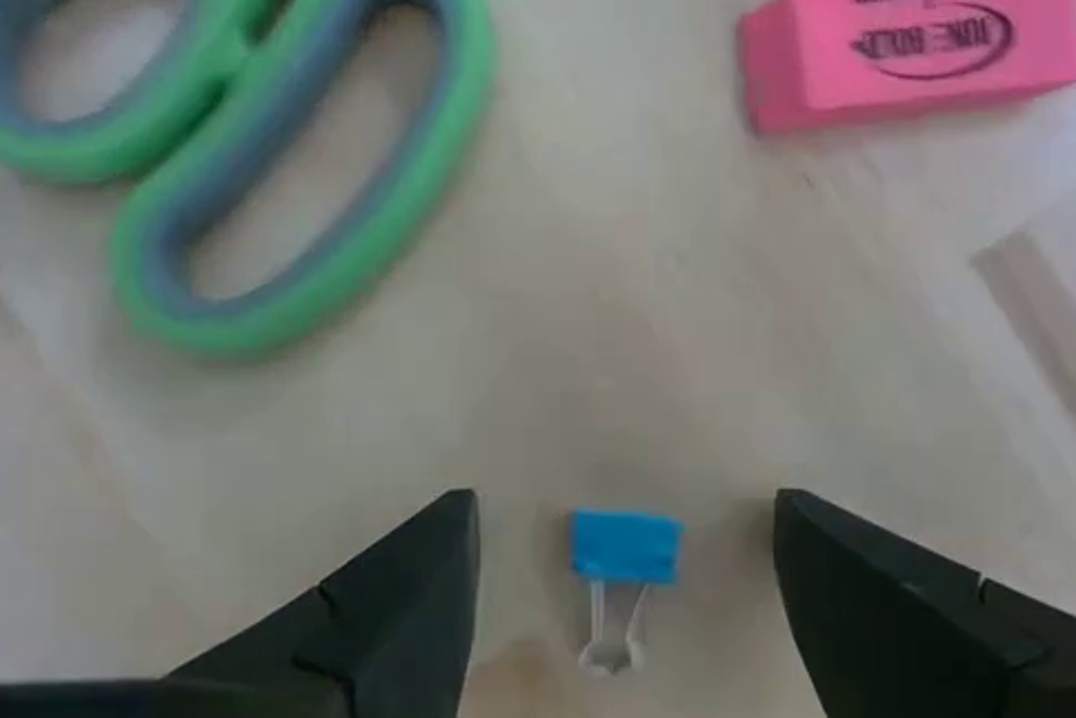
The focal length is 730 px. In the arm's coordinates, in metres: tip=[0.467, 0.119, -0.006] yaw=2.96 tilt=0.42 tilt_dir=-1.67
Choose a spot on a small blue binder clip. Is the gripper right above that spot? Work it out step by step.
Small blue binder clip: pixel (623, 552)
Going straight down, the gripper lands at: (641, 520)
Offset right in the image ≈ -0.002 m
Offset up in the image ≈ -0.004 m
Image right, in the arm's axes = (cos(yaw), sin(yaw)) = (cos(2.96), sin(2.96)) = (-0.984, 0.181)
Image up, in the arm's axes = (-sin(yaw), cos(yaw)) = (-0.181, -0.984)
Move = offset right · image right + offset up · image up = -0.002 · (-0.984, 0.181) + (-0.004) · (-0.181, -0.984) = (0.003, 0.004) m
New position = tip + move = (0.467, 0.119) + (0.003, 0.004) = (0.470, 0.123) m
Length of the move = √(0.003² + 0.004²) = 0.005 m
Lined up (within 0.02 m)? 0.005 < 0.02, so yes
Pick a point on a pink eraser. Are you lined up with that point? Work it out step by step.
Pink eraser: pixel (908, 54)
Going straight down, the gripper lands at: (641, 520)
Offset right in the image ≈ 0.040 m
Offset up in the image ≈ 0.070 m
Image right, in the arm's axes = (cos(yaw), sin(yaw)) = (cos(2.96), sin(2.96)) = (-0.984, 0.181)
Image up, in the arm's axes = (-sin(yaw), cos(yaw)) = (-0.181, -0.984)
Move = offset right · image right + offset up · image up = 0.040 · (-0.984, 0.181) + 0.070 · (-0.181, -0.984) = (-0.052, -0.062) m
New position = tip + move = (0.467, 0.119) + (-0.052, -0.062) = (0.415, 0.057) m
Length of the move = √((-0.052)² + (-0.062)²) = 0.081 m
Lined up (within 0.02 m)? 0.081 ≥ 0.02, so no
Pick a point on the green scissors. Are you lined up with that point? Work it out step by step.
Green scissors: pixel (223, 165)
Going straight down, the gripper lands at: (641, 520)
Offset right in the image ≈ -0.063 m
Offset up in the image ≈ 0.053 m
Image right, in the arm's axes = (cos(yaw), sin(yaw)) = (cos(2.96), sin(2.96)) = (-0.984, 0.181)
Image up, in the arm's axes = (-sin(yaw), cos(yaw)) = (-0.181, -0.984)
Move = offset right · image right + offset up · image up = -0.063 · (-0.984, 0.181) + 0.053 · (-0.181, -0.984) = (0.052, -0.064) m
New position = tip + move = (0.467, 0.119) + (0.052, -0.064) = (0.519, 0.055) m
Length of the move = √(0.052² + (-0.064)²) = 0.082 m
Lined up (within 0.02 m)? 0.082 ≥ 0.02, so no
